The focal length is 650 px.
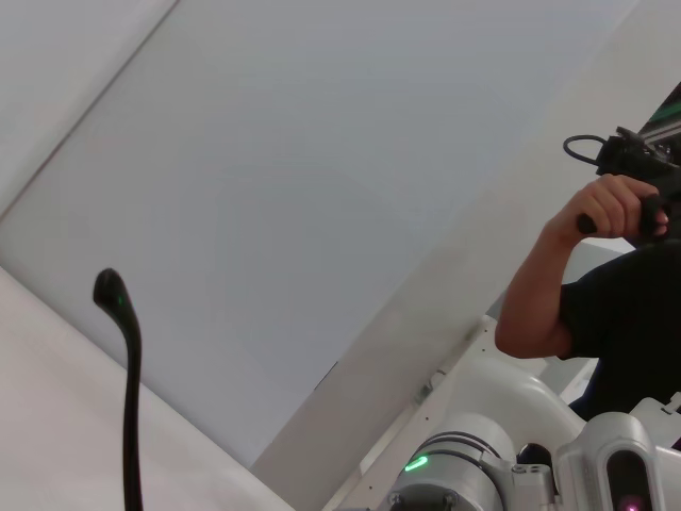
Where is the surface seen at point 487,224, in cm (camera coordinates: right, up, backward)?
(32.1, 7.2, -135.0)

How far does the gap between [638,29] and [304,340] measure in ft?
3.231

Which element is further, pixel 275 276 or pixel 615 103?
pixel 615 103

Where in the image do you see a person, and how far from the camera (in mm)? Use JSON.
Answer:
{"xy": [605, 308], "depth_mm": 920}

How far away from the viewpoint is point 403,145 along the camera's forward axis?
66.6cm

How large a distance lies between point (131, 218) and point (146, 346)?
0.447 ft

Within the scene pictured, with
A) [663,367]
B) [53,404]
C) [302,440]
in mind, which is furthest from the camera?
[302,440]

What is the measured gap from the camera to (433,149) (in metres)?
0.665

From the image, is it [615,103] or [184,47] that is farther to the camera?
[615,103]

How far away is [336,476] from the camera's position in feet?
4.578

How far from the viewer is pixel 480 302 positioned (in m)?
1.384

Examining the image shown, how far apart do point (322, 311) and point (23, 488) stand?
0.328m

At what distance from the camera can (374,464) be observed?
1.397 metres

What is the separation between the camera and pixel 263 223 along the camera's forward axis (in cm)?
67.6

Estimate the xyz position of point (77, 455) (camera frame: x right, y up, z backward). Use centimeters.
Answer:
(-19.9, -15.3, -50.9)

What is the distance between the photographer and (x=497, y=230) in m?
1.354

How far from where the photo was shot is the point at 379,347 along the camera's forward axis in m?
1.314

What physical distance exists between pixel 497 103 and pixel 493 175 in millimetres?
72
